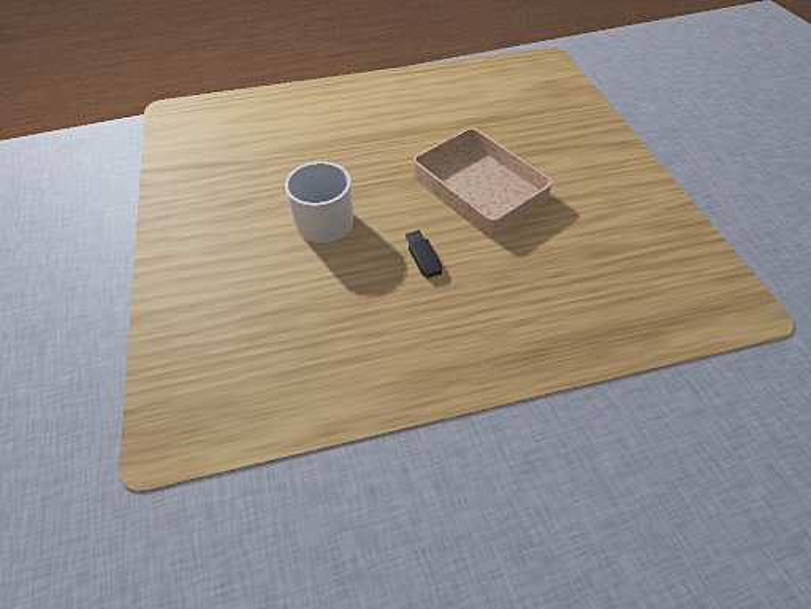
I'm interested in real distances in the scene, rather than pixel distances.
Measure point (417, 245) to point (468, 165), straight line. 11 cm
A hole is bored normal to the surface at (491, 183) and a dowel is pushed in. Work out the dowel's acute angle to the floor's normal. 0 deg
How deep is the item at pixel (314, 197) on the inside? 3 cm
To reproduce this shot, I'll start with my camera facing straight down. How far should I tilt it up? 37 deg
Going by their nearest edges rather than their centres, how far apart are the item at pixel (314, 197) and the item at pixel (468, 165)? 7 cm
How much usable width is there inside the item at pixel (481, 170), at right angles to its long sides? 7 cm
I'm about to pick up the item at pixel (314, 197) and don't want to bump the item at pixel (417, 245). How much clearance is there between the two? 5 cm
